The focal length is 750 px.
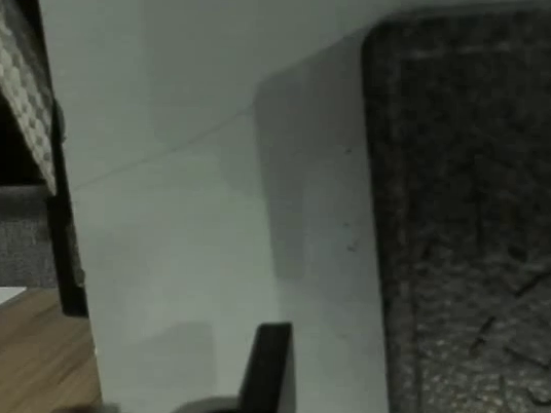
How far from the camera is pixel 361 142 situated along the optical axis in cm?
17.1

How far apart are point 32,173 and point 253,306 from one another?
9.7 cm

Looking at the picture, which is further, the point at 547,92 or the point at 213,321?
the point at 213,321

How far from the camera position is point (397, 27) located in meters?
0.144

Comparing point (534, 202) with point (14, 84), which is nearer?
point (534, 202)

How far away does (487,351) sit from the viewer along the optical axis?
149 millimetres

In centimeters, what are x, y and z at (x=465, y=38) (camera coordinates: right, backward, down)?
(3.5, -13.9, -3.1)

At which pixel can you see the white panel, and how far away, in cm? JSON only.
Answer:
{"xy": [172, 156], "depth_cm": 18.4}

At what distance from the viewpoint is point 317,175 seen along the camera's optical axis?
176mm

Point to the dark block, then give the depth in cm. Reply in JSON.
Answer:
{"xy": [508, 156], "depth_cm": 14.1}

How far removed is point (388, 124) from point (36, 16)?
0.108 meters

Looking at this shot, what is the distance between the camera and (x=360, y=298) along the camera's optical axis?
17.9cm

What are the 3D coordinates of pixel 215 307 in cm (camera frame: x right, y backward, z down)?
(-1.5, -18.9, 2.5)

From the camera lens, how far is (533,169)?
140 millimetres

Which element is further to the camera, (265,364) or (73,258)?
(73,258)

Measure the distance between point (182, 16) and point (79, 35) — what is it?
0.083 ft

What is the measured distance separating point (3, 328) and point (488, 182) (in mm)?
1077

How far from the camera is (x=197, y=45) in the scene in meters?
0.177

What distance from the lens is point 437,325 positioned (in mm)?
151
